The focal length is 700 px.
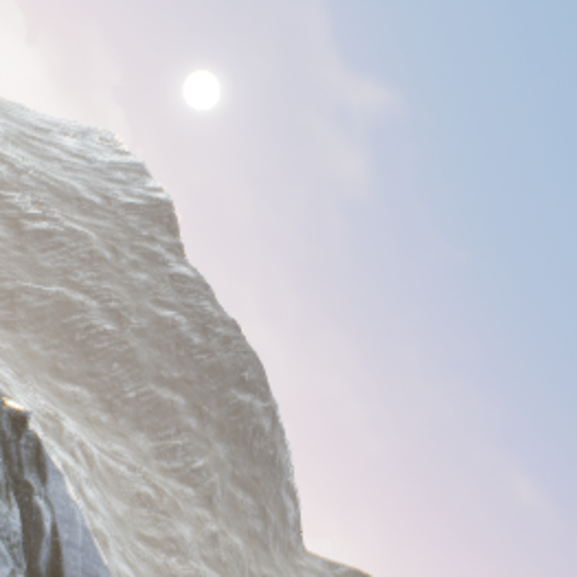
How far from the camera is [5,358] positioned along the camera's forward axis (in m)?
75.8

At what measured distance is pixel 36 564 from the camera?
2247 centimetres

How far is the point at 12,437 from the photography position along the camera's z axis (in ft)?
78.4

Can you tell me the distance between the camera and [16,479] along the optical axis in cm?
2331

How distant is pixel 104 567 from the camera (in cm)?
2581

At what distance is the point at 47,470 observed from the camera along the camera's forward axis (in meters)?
24.4

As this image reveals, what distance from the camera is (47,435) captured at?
194ft

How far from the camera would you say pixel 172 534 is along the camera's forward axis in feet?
241

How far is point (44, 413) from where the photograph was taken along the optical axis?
206 feet
